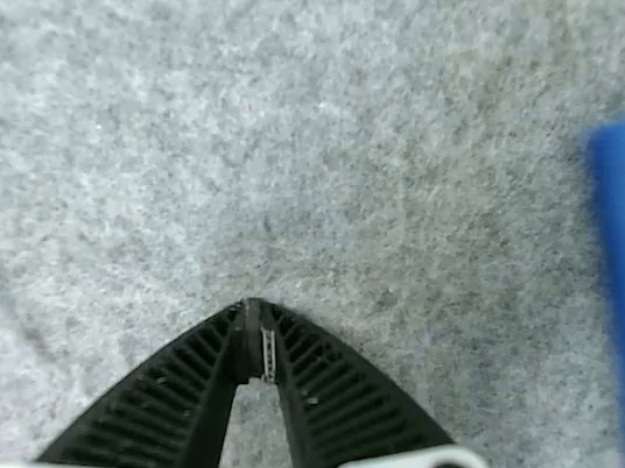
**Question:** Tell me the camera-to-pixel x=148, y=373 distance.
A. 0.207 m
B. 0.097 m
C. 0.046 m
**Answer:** B

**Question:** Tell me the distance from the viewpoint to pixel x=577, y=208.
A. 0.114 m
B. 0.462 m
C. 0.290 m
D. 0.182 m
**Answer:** A

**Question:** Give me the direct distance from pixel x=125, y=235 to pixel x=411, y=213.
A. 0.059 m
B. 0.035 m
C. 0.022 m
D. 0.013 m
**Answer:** A

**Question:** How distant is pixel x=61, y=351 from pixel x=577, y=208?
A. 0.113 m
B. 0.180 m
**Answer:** A

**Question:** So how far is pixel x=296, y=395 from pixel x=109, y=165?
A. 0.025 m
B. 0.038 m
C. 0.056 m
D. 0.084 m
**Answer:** C

